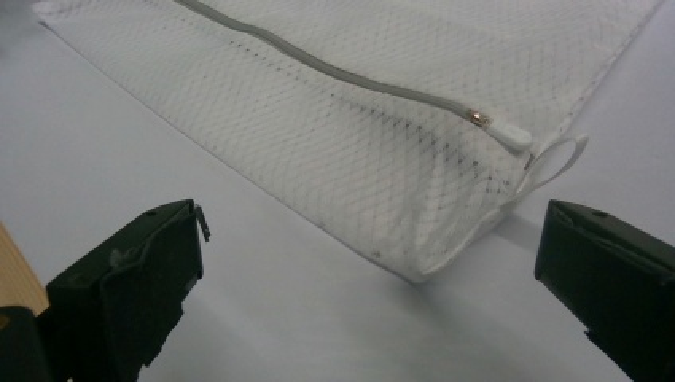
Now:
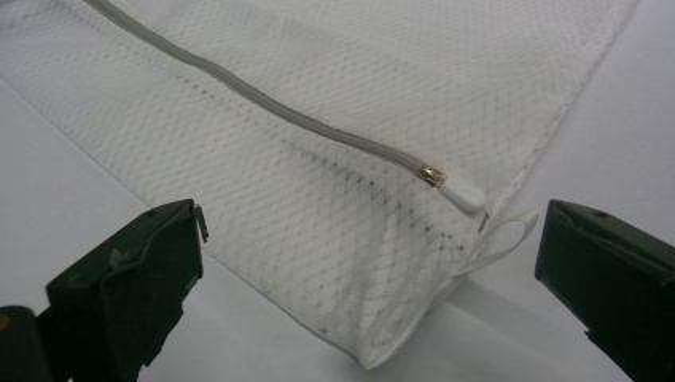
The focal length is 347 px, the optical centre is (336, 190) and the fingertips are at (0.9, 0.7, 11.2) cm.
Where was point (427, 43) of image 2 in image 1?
[470, 4]
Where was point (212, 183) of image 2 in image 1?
[268, 133]
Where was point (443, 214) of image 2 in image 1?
[490, 151]
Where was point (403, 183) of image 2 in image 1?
[450, 125]
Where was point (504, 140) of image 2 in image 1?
[549, 89]
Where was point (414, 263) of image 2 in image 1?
[463, 192]
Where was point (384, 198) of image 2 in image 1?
[432, 139]
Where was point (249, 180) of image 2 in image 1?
[301, 130]
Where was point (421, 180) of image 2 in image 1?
[467, 121]
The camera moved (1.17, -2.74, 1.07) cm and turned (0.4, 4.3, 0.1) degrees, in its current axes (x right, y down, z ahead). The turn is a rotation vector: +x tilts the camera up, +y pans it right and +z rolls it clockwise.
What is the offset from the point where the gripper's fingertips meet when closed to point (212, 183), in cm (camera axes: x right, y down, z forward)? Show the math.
Same point in image 1: (268, 133)
Lens distortion: small
With the camera's turn undone = (268, 133) rotated by (-0.4, -4.3, -0.1) degrees = (240, 135)
Parallax in y = 135 - 183 = -48 px
Pixels from centre = 135 - 190 = -55 px
Depth = (focal length · move down - pixels from centre · move ahead) / parallax = (347 · (-2.74) - (-55) · 1.07) / (-48) = (-950.78 - (-58.85)) / (-48) = -891.93 / (-48) = 18.6 cm
Right of the camera = (x - centre x) · depth / focal length = (212 - 336) · 18.6 / 347 = -6.6 cm
Down from the camera = (y - centre y) · depth / focal length = (183 - 190) · 18.6 / 347 = -0.4 cm
From the fingertips = (right, down, depth) - fingertips = (-6.6, -0.4, 18.6) - (0.9, 0.7, 11.2) = (-7.5, -1.1, 7.4) cm
Would the fingertips close on that exact spot? no
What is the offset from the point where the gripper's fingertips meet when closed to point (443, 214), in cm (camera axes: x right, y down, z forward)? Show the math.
Same point in image 1: (490, 151)
Lens distortion: small
With the camera's turn undone = (490, 151) rotated by (-0.4, -4.3, -0.1) degrees = (460, 154)
Parallax in y = 154 - 214 = -60 px
Pixels from centre = 154 - 190 = -36 px
Depth = (focal length · move down - pixels from centre · move ahead) / parallax = (347 · (-2.74) - (-36) · 1.07) / (-60) = (-950.78 - (-38.52)) / (-60) = -912.26 / (-60) = 15.2 cm
Right of the camera = (x - centre x) · depth / focal length = (443 - 336) · 15.2 / 347 = 4.7 cm
Down from the camera = (y - centre y) · depth / focal length = (214 - 190) · 15.2 / 347 = 1.1 cm
From the fingertips = (right, down, depth) - fingertips = (4.7, 1.1, 15.2) - (0.9, 0.7, 11.2) = (3.8, 0.4, 4.0) cm
Would the fingertips close on that exact spot? no
